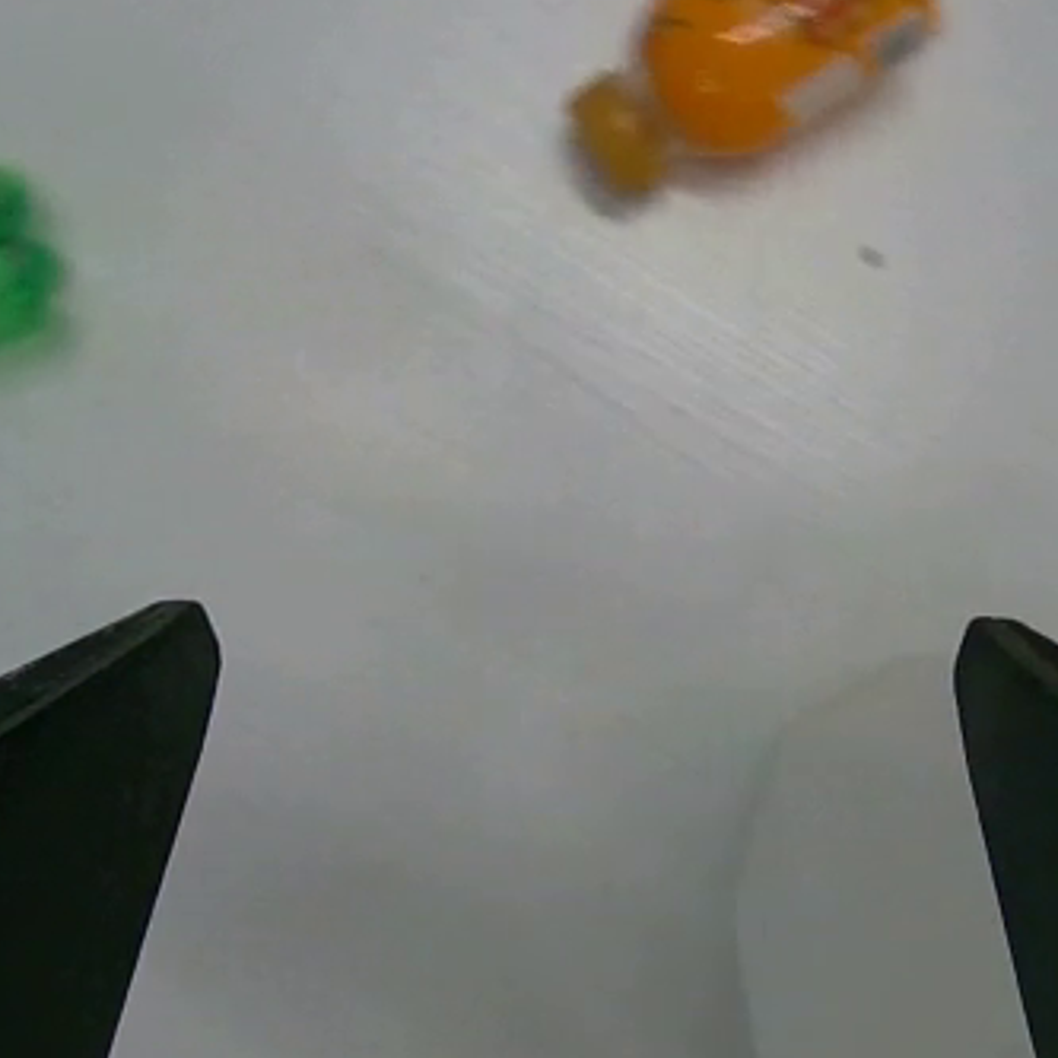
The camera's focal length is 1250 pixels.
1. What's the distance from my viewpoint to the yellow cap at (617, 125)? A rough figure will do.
Close to 41 centimeters.
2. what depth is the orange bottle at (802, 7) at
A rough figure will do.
It's about 39 centimeters away.
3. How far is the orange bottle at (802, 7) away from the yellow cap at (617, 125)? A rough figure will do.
It's about 7 centimeters.
